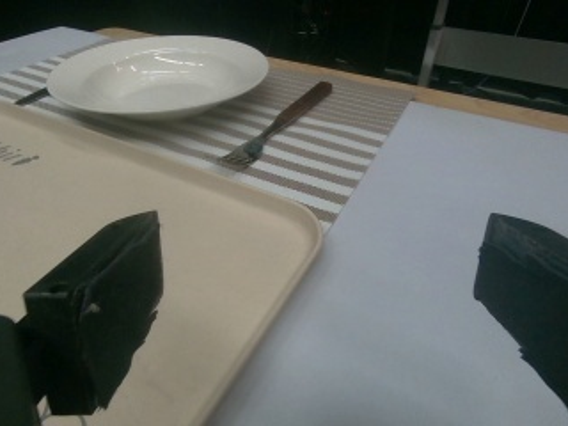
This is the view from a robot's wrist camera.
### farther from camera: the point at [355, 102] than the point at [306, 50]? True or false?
false

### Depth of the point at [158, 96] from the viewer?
39.7 cm

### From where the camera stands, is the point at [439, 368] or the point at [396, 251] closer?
the point at [439, 368]

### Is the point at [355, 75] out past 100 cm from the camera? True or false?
false

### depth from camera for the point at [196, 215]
26.0 cm

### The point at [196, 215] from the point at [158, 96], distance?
19.7 cm

